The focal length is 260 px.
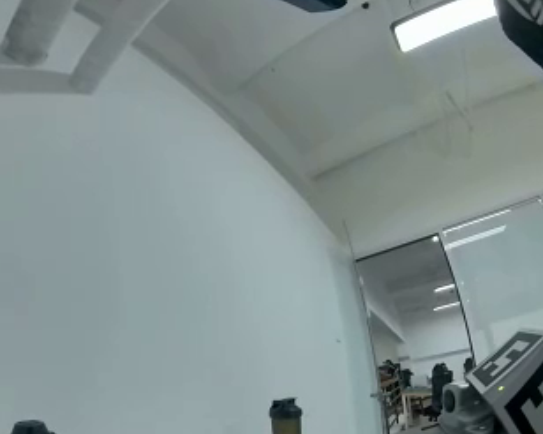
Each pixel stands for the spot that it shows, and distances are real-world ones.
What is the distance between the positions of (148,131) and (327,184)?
2528mm

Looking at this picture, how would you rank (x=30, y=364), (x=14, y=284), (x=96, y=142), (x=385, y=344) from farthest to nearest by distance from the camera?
(x=385, y=344) > (x=96, y=142) > (x=14, y=284) > (x=30, y=364)

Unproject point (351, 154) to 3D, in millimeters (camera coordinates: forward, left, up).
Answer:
(3037, -870, 694)

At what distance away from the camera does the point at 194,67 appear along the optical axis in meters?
1.773

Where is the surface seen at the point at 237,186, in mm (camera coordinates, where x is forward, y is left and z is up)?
(1251, 154, 144)

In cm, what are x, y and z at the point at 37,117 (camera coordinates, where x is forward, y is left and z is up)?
(52.8, 55.4, 29.8)

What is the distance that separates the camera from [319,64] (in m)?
2.199

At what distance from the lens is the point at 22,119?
0.487 metres

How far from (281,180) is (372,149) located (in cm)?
166.3

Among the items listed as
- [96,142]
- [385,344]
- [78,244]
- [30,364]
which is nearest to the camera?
[30,364]

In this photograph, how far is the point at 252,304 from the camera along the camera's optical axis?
38.12 inches

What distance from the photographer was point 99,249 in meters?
0.527

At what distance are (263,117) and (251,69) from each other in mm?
526

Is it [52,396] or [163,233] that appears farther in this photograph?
[163,233]

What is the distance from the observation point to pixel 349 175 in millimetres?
3101

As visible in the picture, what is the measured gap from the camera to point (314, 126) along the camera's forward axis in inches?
105.95

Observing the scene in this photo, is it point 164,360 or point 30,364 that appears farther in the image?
point 164,360

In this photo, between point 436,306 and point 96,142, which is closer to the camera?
point 96,142

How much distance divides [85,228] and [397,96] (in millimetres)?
2815

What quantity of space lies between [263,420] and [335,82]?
2517mm

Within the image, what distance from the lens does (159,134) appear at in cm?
92.0

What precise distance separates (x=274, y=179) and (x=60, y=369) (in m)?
1.543

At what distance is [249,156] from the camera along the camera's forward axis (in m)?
1.543
